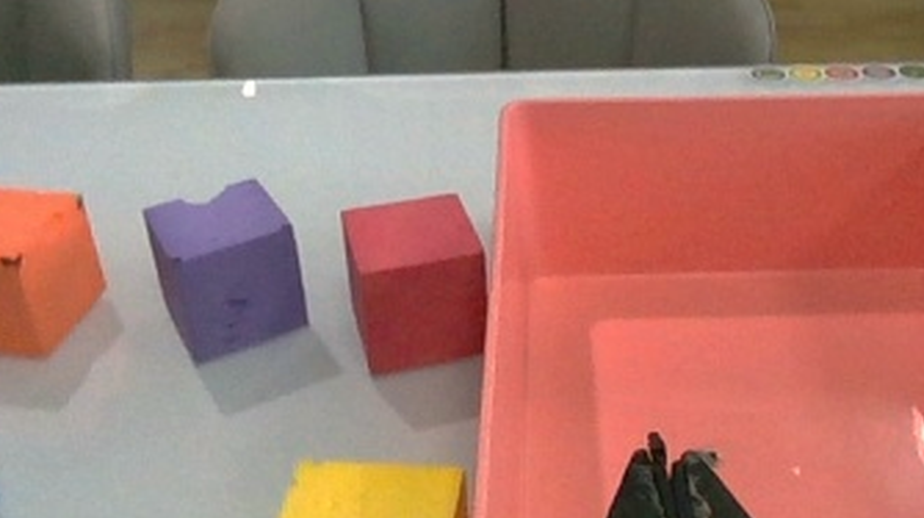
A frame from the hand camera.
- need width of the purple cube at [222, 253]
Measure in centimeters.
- approximately 6.7 cm
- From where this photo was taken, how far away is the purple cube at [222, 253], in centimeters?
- approximately 51.9 cm
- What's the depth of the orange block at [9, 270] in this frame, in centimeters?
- approximately 51.9 cm
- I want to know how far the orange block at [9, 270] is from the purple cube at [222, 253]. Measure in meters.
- approximately 0.102 m
